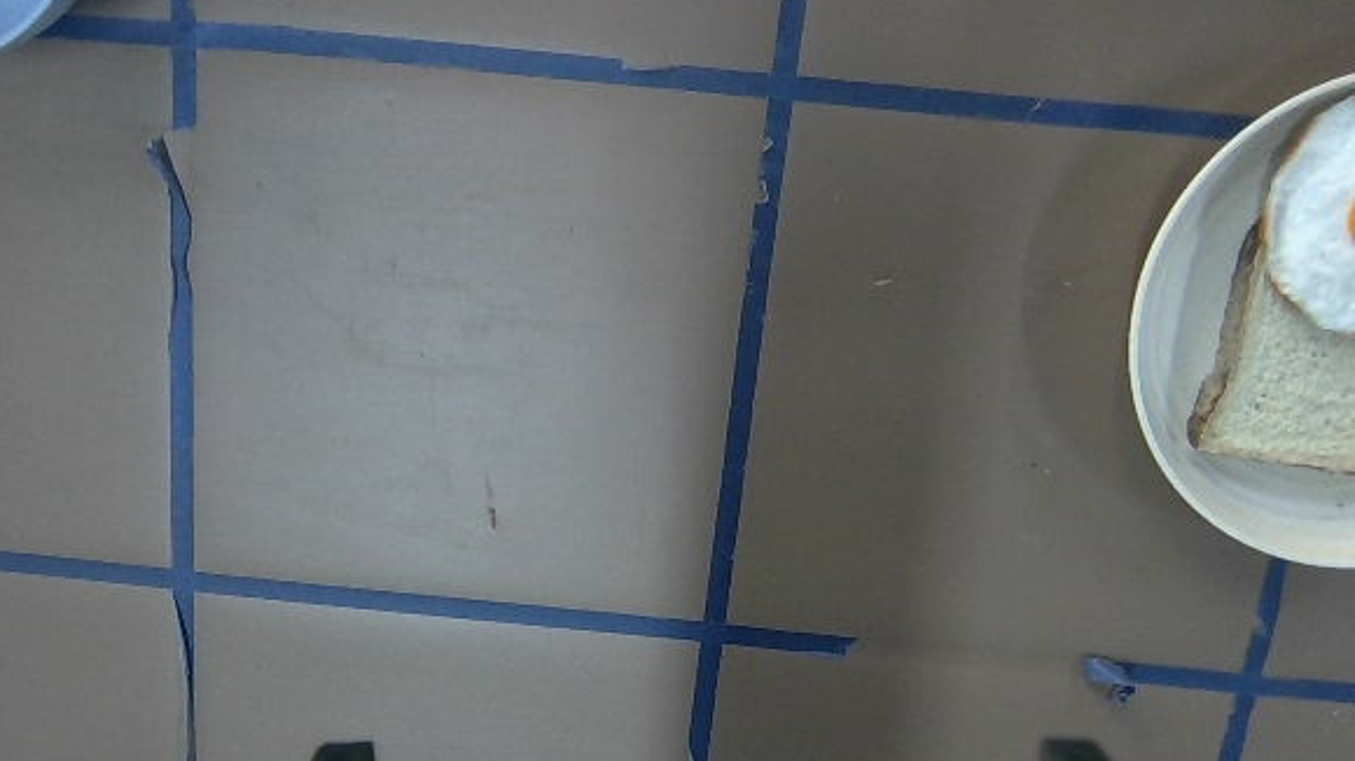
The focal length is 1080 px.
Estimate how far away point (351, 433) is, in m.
0.466
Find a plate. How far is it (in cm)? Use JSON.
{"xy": [1290, 514], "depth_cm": 44.9}
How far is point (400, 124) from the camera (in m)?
0.434
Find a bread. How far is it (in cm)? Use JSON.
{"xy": [1274, 400], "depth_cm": 43.1}
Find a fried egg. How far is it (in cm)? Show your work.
Location: (1311, 201)
Opposite edges: (1309, 122), (1309, 316)
Apparent size = 316 - 122 = 194 px
Real size ≈ 7.3 cm
Depth = focal length × real size / apparent size = 1080 × 7.3 / 194 = 40.6 cm
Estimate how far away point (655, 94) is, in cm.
42.9
